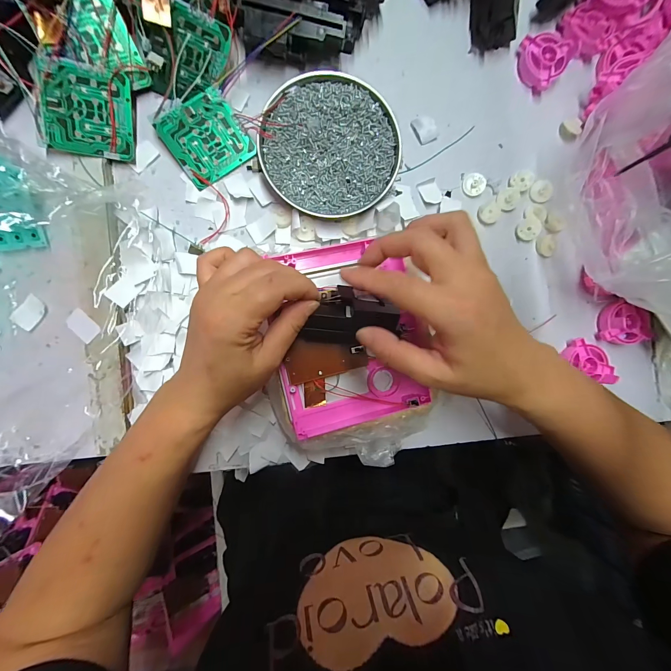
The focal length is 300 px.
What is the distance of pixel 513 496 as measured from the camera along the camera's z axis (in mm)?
746

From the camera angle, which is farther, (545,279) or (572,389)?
(545,279)

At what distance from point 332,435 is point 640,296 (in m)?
0.330

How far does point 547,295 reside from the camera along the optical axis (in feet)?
1.122

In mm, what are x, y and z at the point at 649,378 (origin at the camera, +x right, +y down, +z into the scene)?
(373, 51, 361)

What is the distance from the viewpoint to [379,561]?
221mm

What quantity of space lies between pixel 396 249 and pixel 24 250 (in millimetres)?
336

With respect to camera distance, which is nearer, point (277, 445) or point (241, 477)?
point (277, 445)

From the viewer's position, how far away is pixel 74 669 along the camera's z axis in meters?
0.196

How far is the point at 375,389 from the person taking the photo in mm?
297

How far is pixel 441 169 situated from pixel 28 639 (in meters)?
0.505

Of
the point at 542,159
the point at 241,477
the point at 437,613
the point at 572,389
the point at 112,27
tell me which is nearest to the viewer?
the point at 437,613

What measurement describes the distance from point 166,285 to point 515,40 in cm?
44.8

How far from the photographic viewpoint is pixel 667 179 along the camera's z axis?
0.311 metres

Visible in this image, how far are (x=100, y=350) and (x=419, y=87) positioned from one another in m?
0.420

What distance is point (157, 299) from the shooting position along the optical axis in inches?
11.68

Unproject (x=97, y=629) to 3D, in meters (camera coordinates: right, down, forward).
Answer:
(-0.170, 0.210, 0.218)

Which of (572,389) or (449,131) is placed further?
(449,131)

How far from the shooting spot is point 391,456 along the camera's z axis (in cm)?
28.8

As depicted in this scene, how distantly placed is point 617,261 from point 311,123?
32.5 cm

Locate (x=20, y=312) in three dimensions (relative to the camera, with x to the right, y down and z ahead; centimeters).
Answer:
(-29.0, -2.1, 28.1)

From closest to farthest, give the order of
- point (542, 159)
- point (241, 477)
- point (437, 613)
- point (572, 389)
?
point (437, 613) → point (572, 389) → point (542, 159) → point (241, 477)

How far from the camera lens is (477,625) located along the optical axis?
18.1cm
